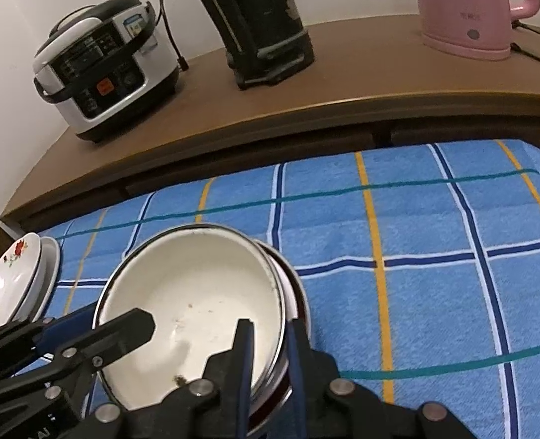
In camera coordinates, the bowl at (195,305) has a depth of 17.4 cm.
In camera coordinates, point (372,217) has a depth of 23.1 cm.
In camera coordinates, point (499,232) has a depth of 18.6 cm.
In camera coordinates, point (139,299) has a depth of 16.5 cm.
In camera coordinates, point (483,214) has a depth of 20.0 cm.
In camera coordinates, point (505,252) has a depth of 17.5 cm.
